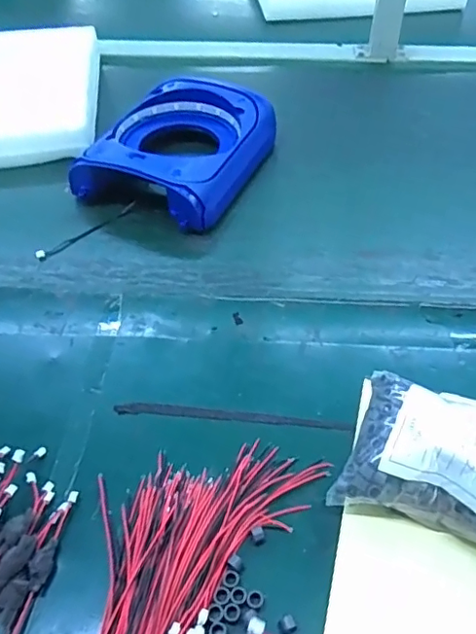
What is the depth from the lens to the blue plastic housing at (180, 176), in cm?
63.2
